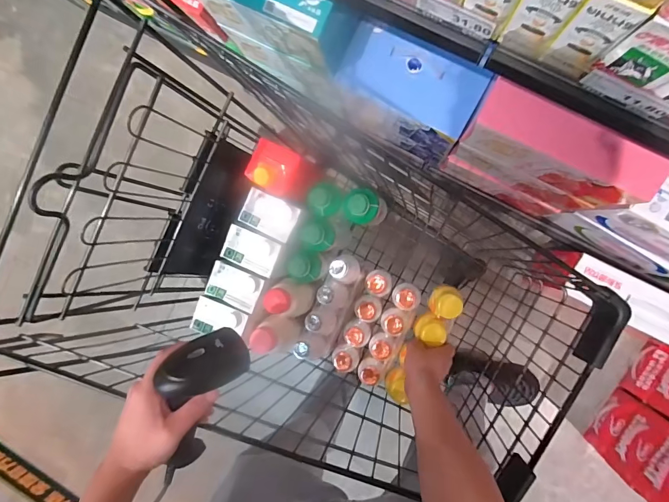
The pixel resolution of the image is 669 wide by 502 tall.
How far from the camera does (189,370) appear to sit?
38.7 cm

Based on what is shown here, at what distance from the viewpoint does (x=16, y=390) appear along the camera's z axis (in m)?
1.485

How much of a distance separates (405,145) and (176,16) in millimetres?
674

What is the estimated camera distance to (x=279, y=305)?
58.8 cm

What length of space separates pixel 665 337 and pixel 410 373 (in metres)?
0.736

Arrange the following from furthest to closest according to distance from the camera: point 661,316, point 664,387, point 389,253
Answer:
point 664,387 > point 661,316 > point 389,253

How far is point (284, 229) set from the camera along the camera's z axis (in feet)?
1.924

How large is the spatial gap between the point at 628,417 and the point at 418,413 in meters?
0.896

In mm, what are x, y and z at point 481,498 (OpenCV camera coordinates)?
(135, 227, 343)

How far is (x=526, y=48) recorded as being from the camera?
15.99 inches

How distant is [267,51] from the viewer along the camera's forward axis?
2.607ft

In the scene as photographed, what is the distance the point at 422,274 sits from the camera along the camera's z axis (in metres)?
0.733

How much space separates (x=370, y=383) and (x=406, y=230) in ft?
0.963

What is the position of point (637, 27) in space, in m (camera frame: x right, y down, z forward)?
(0.261, -0.192, 0.321)

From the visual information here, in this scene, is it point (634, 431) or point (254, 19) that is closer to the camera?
point (254, 19)

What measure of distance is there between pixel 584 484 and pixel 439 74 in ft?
4.162

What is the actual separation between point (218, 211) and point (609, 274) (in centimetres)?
86.0

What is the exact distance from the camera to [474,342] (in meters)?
0.701

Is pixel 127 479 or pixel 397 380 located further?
pixel 397 380

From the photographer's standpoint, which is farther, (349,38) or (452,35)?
(349,38)

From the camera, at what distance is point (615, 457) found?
3.244 ft

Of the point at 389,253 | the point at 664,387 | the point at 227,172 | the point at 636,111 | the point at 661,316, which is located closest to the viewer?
the point at 636,111

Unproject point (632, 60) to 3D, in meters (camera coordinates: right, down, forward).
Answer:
(0.288, -0.184, 0.361)
